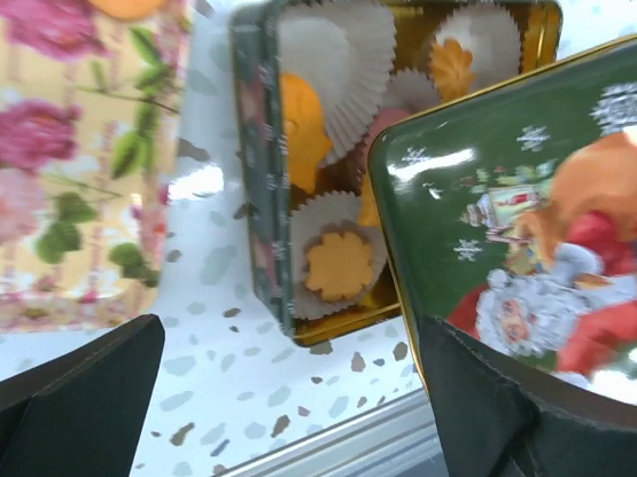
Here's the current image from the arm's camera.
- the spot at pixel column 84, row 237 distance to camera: 218 mm
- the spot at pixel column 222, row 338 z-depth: 279 mm
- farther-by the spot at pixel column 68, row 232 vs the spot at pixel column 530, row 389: 131 mm
